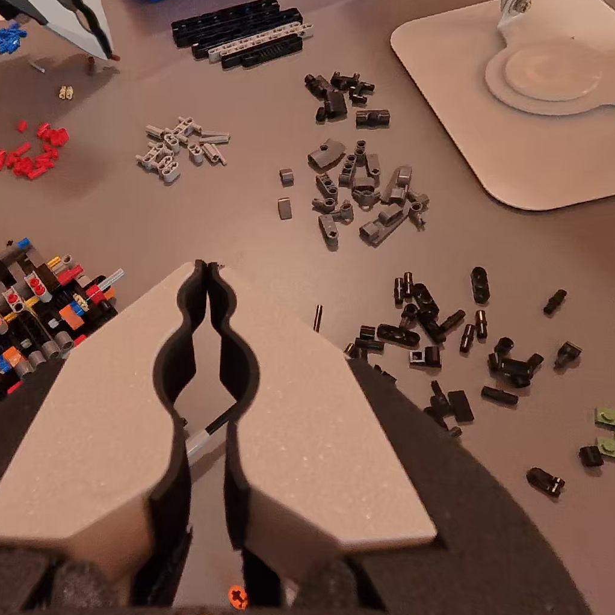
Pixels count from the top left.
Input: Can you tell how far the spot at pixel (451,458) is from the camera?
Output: 8.1 cm
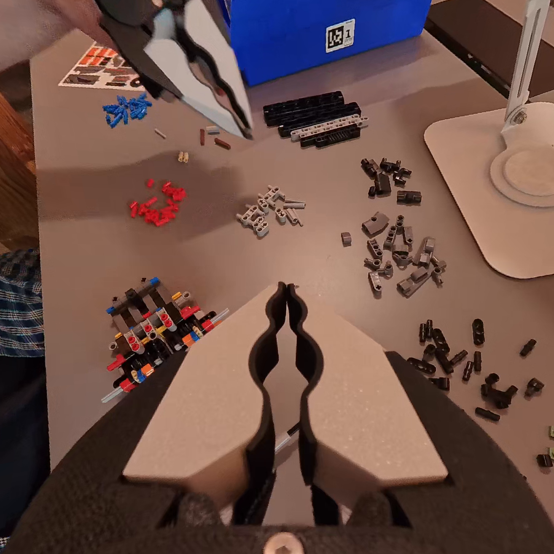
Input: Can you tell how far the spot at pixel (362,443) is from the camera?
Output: 6.5 cm
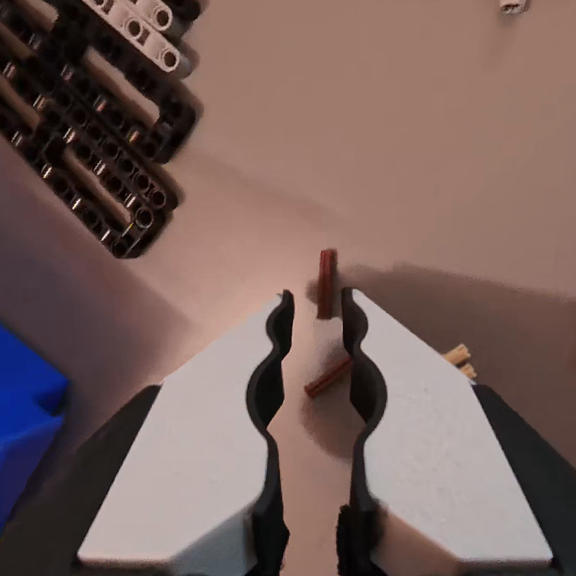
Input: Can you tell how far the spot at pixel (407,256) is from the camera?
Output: 15.3 cm
